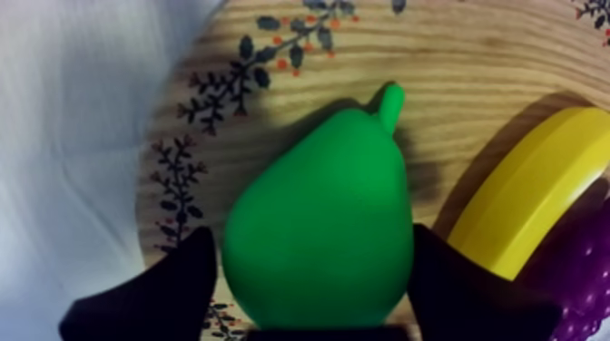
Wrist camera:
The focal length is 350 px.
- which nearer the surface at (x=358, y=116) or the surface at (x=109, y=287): The surface at (x=358, y=116)
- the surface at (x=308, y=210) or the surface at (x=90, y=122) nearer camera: The surface at (x=308, y=210)
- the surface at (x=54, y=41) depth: 4.6 inches
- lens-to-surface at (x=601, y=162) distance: 4.7 inches
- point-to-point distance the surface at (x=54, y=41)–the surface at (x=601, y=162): 10.0 inches
